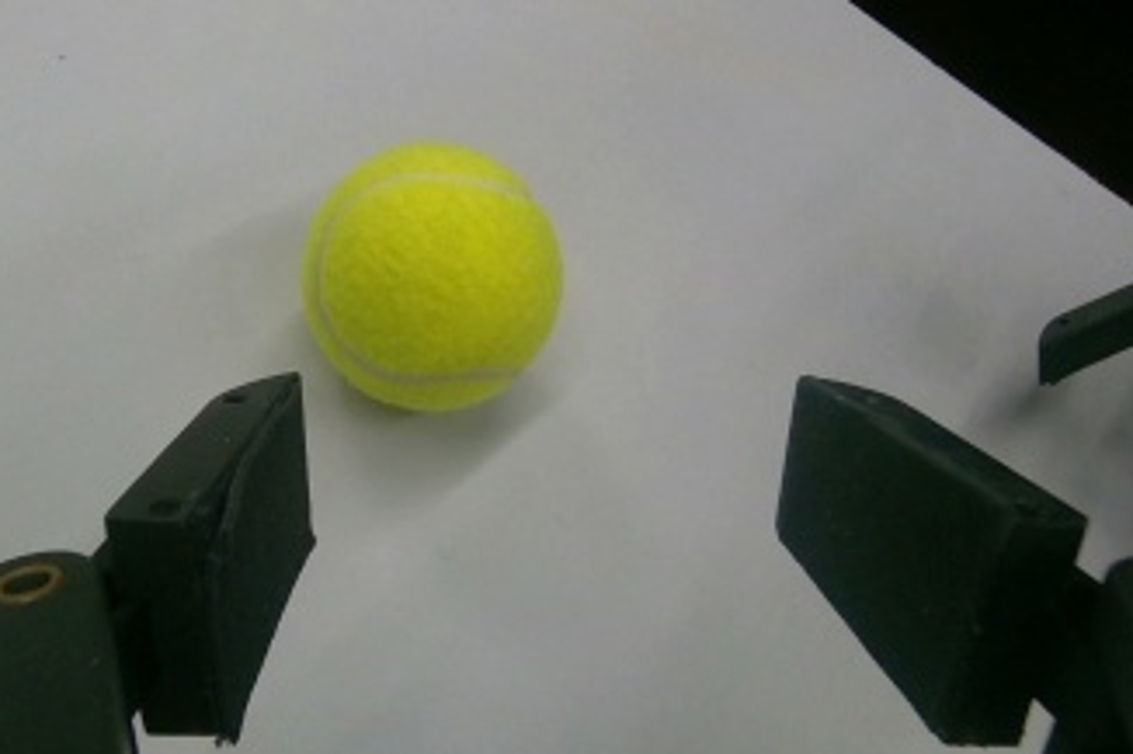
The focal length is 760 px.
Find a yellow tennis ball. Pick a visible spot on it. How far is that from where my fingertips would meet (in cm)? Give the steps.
Where the fingertips would meet: pixel (536, 430), depth ≈ 11.2 cm
Yellow tennis ball: pixel (429, 286), depth ≈ 16.4 cm
Forward = object depth - fingertip depth = 16.4 - 11.2 = 5.2 cm
Right of the fingertips ≈ -1.9 cm
Down from the fingertips ≈ -3.0 cm
Straight-line distance = √(forward² + right² + down²) = √(5.2² + (-1.9)² + (-3.0)²) = 6.3 cm
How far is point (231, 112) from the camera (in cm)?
24.9
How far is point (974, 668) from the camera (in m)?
0.073
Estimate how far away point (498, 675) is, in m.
0.186
